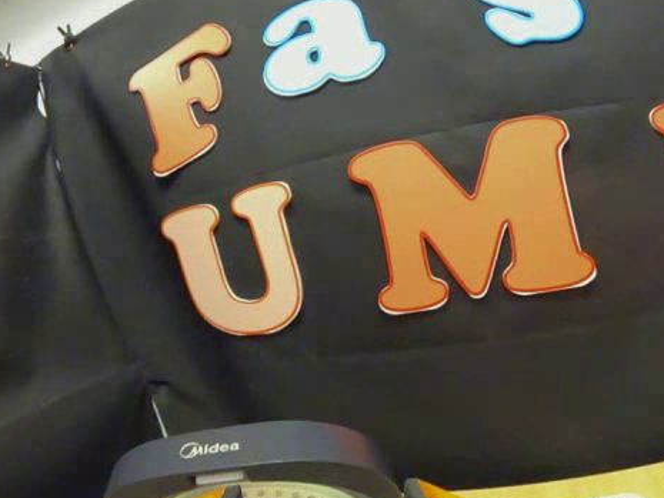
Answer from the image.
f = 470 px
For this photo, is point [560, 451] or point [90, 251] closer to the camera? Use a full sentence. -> Of point [560, 451] and point [90, 251], the camera is closer to point [560, 451].
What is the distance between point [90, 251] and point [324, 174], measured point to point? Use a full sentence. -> The vector from point [90, 251] to point [324, 174] has a length of 64.3 cm.
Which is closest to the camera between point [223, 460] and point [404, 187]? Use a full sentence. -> Measured from the camera, the closer of point [223, 460] and point [404, 187] is point [223, 460].
